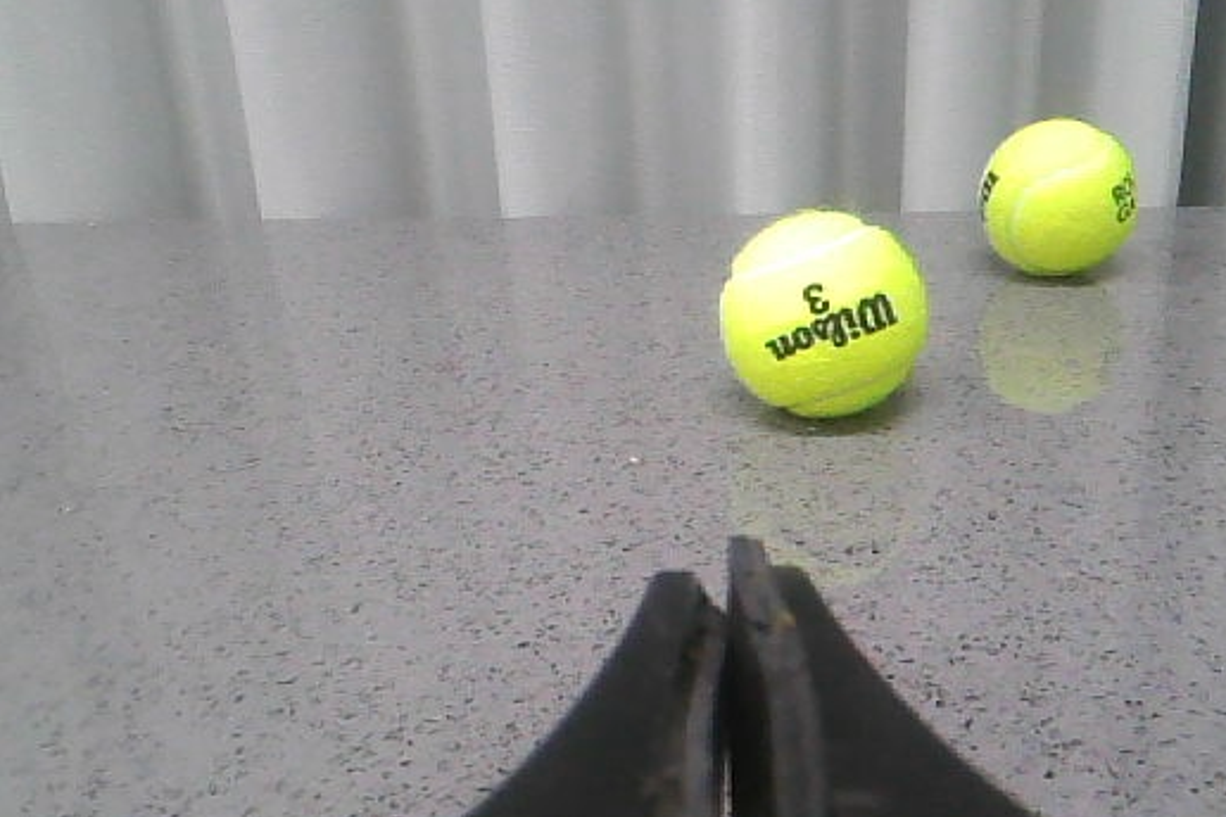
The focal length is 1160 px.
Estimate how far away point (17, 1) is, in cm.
67.7
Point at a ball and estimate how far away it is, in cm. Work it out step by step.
Location: (823, 302)
Opposite edges: (721, 313), (927, 313)
Apparent size = 927 - 721 = 206 px
Real size ≈ 6.9 cm
Depth = focal length × real size / apparent size = 1160 × 6.9 / 206 = 38.9 cm
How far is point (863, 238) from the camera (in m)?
0.39
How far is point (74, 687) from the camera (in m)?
0.29
